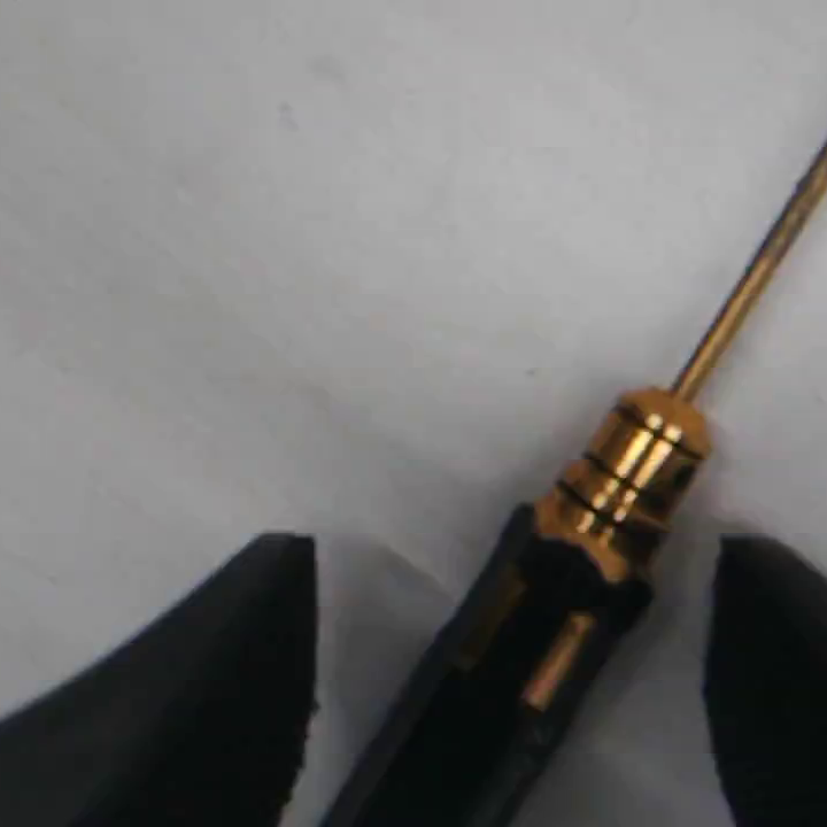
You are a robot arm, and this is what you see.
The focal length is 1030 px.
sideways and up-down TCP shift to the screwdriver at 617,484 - 1.1cm to the right, then 1.8cm up
